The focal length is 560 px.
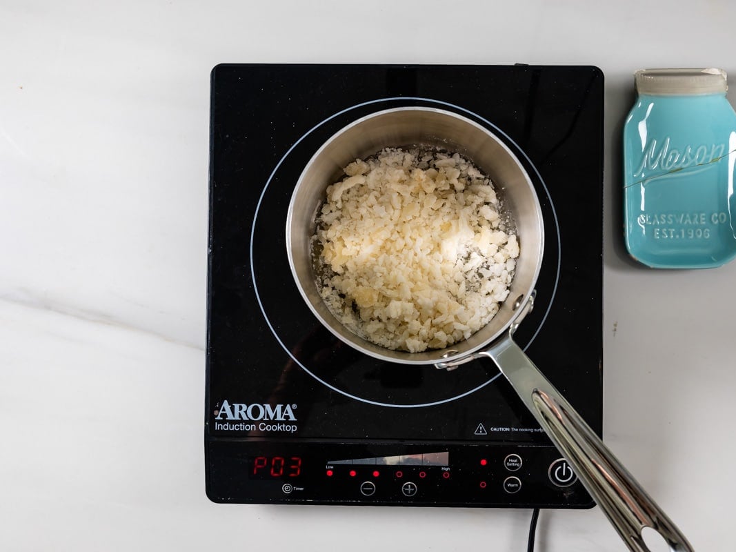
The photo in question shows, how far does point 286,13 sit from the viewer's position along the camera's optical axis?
2.00 ft

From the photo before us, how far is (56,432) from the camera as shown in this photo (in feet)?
2.04

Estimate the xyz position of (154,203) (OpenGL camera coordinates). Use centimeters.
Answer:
(-23, 8, -62)

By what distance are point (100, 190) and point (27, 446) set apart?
29 cm

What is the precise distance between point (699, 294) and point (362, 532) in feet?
1.44

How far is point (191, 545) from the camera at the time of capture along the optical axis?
61 cm

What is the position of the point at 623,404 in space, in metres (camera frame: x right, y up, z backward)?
(0.27, -0.14, -0.58)

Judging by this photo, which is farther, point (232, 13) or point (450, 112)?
point (232, 13)

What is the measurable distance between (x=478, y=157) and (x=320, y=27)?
0.74 ft

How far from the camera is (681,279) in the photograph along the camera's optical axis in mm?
584

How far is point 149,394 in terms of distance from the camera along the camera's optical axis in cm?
62

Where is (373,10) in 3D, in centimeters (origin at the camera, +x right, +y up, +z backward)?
(1, 29, -61)

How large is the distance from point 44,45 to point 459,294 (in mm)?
526

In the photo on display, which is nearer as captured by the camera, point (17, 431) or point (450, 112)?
point (450, 112)

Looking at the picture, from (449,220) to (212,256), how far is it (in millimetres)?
236

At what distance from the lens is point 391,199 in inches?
21.3

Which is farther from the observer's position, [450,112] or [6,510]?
[6,510]

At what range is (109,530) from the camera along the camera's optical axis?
61 cm

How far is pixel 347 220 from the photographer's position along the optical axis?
55cm

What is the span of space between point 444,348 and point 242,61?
38 centimetres

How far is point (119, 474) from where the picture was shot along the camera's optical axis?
0.62 meters
